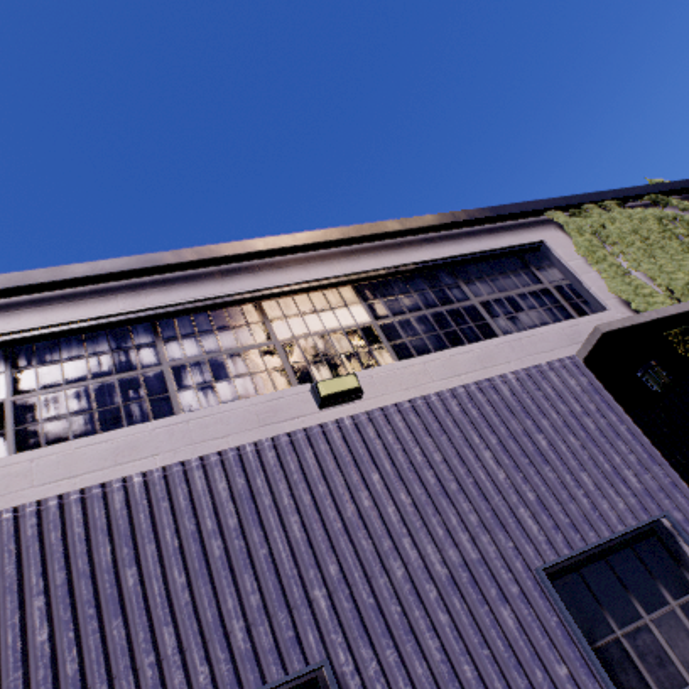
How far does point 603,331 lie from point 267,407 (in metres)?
3.76

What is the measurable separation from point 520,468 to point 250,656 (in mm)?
2977

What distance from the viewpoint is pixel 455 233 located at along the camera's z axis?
773 cm

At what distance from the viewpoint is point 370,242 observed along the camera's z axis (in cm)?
732

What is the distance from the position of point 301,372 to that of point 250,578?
2.29 m

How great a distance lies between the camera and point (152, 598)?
3.99 metres

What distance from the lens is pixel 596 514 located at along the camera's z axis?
4.98 metres

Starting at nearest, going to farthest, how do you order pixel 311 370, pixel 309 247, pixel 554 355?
pixel 311 370, pixel 554 355, pixel 309 247

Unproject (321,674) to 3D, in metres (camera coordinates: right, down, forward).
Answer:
(-0.17, 2.43, 3.84)

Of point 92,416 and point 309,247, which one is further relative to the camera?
point 309,247

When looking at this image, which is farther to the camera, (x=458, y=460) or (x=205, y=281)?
(x=205, y=281)

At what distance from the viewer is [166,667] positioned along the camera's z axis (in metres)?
3.70

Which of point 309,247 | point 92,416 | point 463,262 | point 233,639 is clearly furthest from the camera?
point 463,262

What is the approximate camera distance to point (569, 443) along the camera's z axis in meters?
5.50

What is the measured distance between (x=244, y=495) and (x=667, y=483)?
13.7 feet

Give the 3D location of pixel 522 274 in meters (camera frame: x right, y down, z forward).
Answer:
(2.48, -0.96, 7.56)

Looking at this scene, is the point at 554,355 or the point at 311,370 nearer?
the point at 311,370

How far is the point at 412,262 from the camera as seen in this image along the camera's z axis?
7.17m

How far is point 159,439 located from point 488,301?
4412mm

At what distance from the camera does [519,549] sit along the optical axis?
4.64 meters

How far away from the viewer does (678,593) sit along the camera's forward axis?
471cm

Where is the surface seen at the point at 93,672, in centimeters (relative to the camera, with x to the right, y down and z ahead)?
(-173, 227, 362)

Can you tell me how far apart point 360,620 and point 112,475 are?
7.93ft
